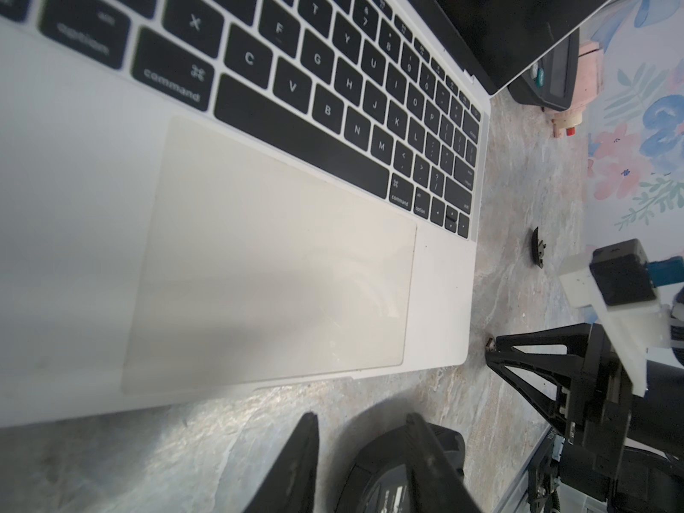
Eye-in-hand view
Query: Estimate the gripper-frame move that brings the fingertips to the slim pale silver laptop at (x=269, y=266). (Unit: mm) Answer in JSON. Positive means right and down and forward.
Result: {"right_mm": -40, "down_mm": -31, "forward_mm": 45}
